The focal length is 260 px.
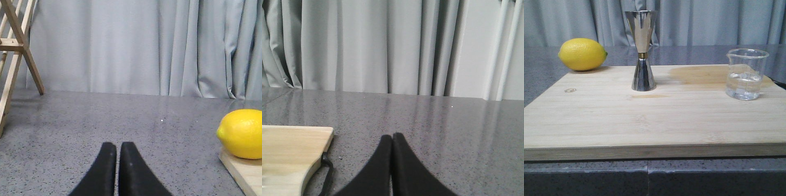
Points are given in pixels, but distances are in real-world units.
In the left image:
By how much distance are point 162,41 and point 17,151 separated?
47.2cm

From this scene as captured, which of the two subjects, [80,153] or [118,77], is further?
[118,77]

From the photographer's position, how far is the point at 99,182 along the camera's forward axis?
0.08 m

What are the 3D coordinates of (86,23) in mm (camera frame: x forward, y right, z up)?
(681, -119, 199)

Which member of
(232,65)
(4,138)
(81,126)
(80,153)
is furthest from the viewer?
(232,65)

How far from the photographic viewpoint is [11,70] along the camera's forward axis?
1.525 ft

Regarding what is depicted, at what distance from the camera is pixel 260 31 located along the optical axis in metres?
0.68

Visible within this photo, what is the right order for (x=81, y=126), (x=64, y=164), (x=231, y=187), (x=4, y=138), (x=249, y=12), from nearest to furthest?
(x=231, y=187), (x=64, y=164), (x=4, y=138), (x=81, y=126), (x=249, y=12)

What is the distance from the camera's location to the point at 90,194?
2.96 inches

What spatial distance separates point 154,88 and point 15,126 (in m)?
0.39

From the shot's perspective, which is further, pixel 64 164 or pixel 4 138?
pixel 4 138

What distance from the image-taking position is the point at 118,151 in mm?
391

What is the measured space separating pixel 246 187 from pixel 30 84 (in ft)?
1.91

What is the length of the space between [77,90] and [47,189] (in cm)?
44.5

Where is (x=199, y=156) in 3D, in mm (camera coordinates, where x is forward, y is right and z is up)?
(396, 101, -87)

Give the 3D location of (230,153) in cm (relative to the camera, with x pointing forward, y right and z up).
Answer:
(36.6, 13.5, -7.5)

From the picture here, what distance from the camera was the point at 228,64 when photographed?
2.251 ft

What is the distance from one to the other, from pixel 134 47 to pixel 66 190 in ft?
1.52

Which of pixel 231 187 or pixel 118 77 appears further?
pixel 118 77

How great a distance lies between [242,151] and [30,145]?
300 millimetres

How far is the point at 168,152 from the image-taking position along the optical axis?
401 millimetres

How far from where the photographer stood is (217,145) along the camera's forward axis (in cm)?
43.4

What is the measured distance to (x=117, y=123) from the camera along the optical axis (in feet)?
1.66
